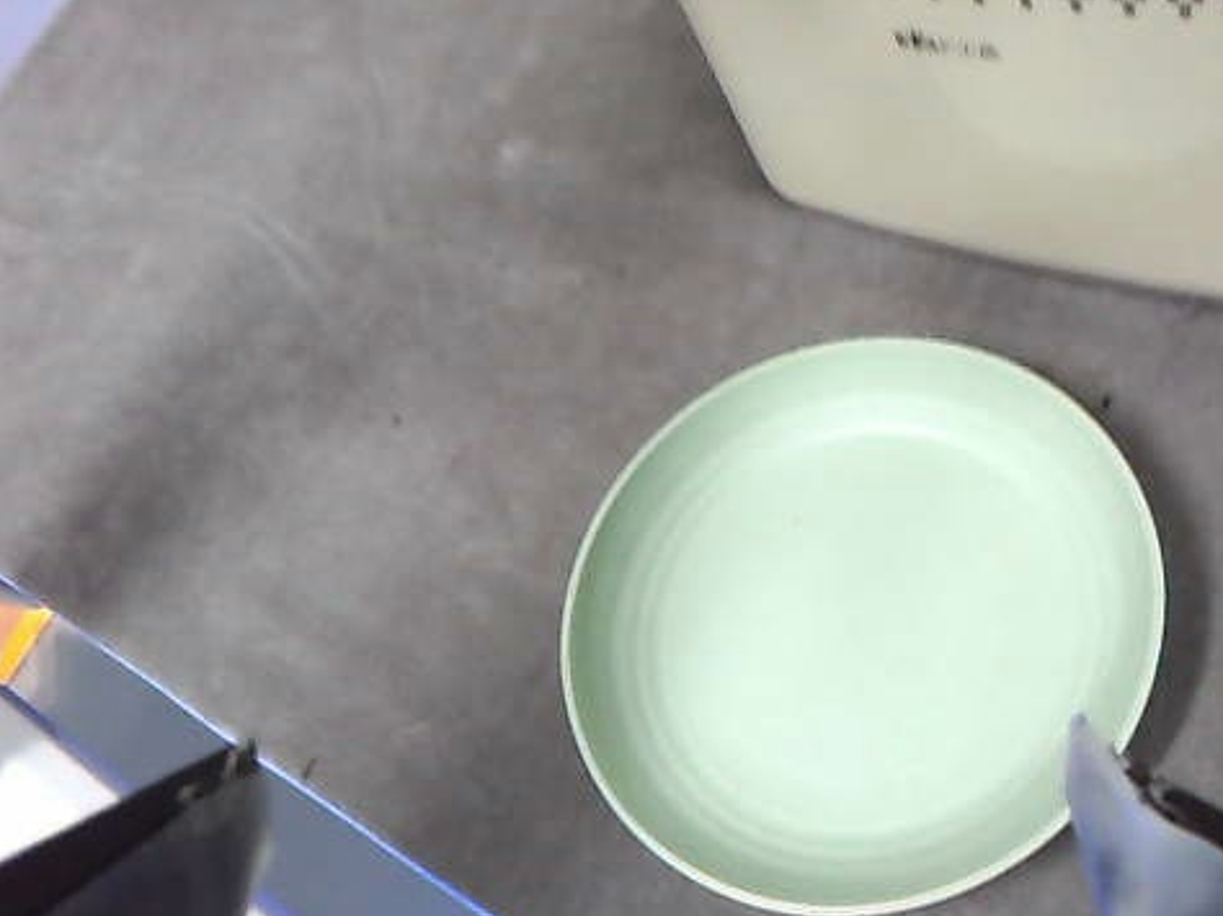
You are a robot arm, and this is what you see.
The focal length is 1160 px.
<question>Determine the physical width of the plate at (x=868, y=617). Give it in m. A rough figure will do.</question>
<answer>approximately 0.20 m</answer>
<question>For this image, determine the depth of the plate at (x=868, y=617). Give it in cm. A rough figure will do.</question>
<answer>approximately 39 cm</answer>
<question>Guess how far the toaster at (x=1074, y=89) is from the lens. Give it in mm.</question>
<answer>approximately 319 mm</answer>
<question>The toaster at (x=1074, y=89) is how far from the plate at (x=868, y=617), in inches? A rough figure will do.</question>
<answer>approximately 7 in</answer>
